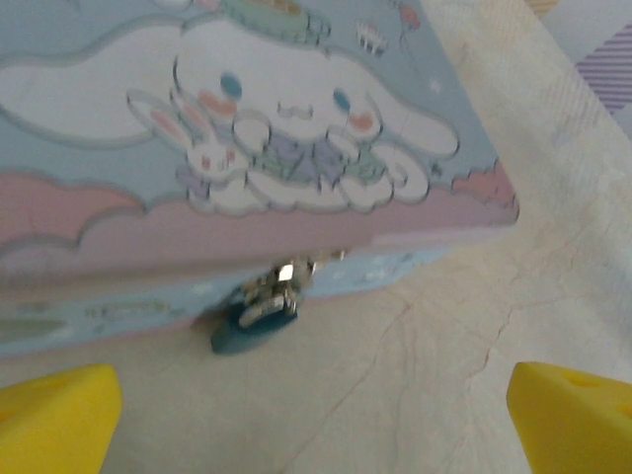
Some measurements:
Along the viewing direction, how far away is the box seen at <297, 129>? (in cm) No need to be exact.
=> Depth: 10 centimeters.
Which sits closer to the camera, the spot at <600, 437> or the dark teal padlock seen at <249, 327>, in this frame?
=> The spot at <600, 437> is nearer the lens.
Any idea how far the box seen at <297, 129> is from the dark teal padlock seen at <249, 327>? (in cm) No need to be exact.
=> 7 centimeters
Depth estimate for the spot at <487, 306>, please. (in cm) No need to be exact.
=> Its depth is about 22 centimeters.
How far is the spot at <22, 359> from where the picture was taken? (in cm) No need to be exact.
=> Approximately 11 centimeters.
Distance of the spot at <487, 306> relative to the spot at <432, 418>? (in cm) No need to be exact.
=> Around 8 centimeters.
